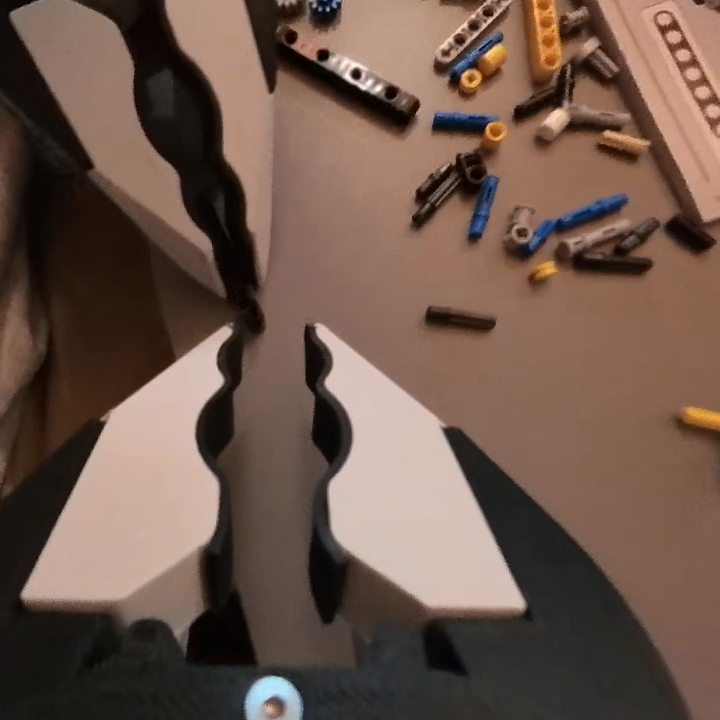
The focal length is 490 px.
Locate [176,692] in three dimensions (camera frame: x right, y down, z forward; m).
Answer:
(-0.020, 0.035, 0.047)

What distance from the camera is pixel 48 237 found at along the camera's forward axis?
201mm

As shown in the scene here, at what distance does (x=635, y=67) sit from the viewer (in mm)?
204

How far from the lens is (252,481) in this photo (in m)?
0.173

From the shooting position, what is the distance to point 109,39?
0.127 metres

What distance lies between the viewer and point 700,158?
0.199 m

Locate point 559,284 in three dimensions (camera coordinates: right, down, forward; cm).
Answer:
(6.7, -2.7, 19.4)

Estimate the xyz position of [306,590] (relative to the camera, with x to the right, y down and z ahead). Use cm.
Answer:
(-2.1, 8.1, 16.7)

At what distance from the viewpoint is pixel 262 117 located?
15.7 centimetres

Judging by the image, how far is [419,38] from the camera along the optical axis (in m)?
0.211

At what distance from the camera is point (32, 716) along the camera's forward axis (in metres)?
0.043

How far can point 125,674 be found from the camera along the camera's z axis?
0.048m
